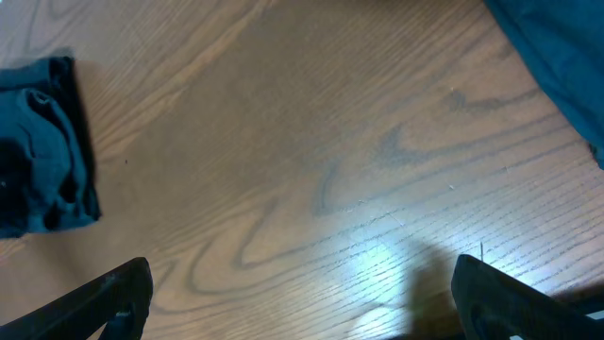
what sideways move puts the gripper in line with the cloth at x=552, y=28? Tell me briefly.
Best guess: 0.193 m to the right.
in gripper-cam coordinates, is the cloth at x=552, y=28 an up move or a down move? Tell me briefly.
Up.
